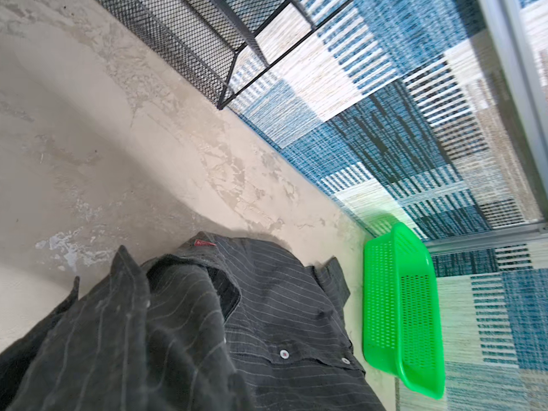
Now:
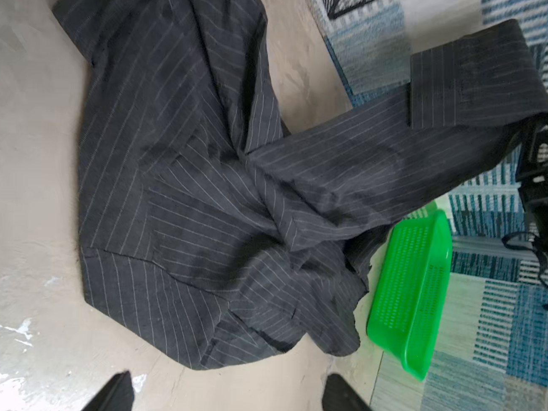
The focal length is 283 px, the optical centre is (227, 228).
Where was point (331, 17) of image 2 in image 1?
[220, 107]
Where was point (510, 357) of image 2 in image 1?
[518, 349]
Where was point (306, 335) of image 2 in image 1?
hidden
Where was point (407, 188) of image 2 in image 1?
moved
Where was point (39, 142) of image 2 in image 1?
out of view
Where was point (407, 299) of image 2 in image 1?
[390, 315]
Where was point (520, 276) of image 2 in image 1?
[499, 264]
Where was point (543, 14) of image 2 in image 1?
[386, 60]
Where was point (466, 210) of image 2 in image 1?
[425, 216]
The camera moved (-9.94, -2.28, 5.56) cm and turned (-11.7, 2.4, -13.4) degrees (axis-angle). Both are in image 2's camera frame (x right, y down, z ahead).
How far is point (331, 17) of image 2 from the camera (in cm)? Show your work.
Same point in image 1: (220, 107)
Lens distortion: small, but non-square pixels can throw off triangulation
Depth ~ 32.5 cm
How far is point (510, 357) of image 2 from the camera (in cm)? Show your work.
Same point in image 1: (518, 349)
Lens distortion: small, but non-square pixels can throw off triangulation
Depth ~ 66.9 cm
